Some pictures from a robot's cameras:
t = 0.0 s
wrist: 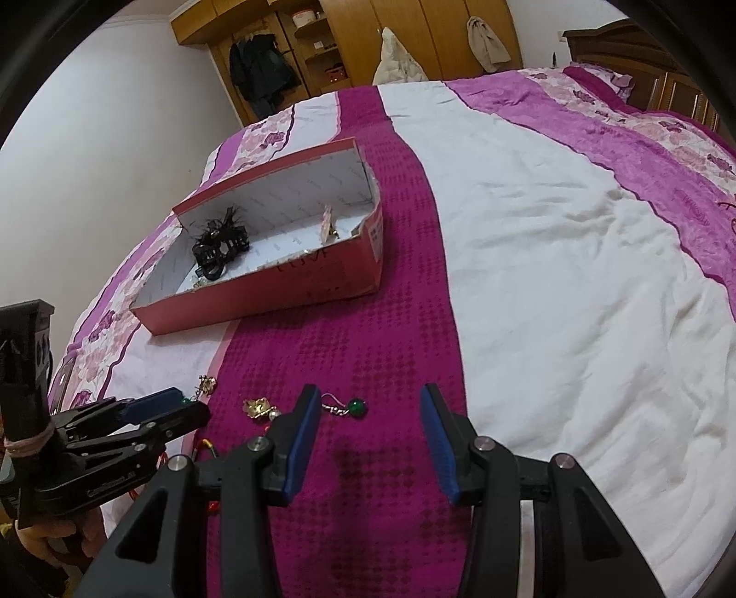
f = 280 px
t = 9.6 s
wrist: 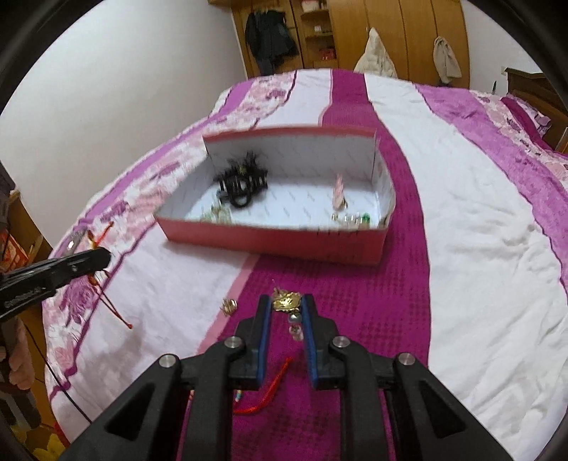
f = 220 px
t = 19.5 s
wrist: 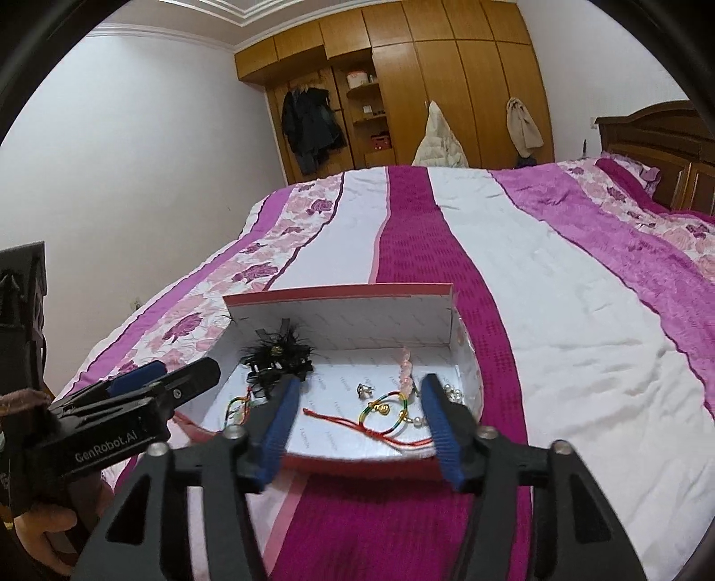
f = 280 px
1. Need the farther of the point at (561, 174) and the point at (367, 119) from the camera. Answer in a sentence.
Between the point at (367, 119) and the point at (561, 174), the one that lies farther from the camera is the point at (367, 119).
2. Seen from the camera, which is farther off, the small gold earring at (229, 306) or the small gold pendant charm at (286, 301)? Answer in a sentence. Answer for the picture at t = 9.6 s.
Between the small gold earring at (229, 306) and the small gold pendant charm at (286, 301), the one lying at greater depth is the small gold earring.
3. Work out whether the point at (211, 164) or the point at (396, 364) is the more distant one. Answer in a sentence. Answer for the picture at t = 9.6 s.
Given the point at (211, 164) and the point at (396, 364), the farther one from the lens is the point at (211, 164).
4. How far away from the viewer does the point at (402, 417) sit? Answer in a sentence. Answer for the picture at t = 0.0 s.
Measured from the camera, the point at (402, 417) is 5.4 inches away.
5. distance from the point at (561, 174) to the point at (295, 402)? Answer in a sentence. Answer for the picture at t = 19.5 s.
The real-world distance between the point at (561, 174) and the point at (295, 402) is approximately 54.0 inches.
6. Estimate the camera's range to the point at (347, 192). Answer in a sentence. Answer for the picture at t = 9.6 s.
The distance between the camera and the point at (347, 192) comes out to 11.3 inches.
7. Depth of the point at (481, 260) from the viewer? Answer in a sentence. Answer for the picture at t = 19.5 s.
In camera coordinates, the point at (481, 260) has a depth of 18.2 inches.
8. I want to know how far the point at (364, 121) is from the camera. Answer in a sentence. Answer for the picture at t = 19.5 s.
Seen from the camera, the point at (364, 121) lies at a depth of 94.1 inches.
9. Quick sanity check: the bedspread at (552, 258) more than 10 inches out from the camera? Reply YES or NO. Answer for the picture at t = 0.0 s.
NO
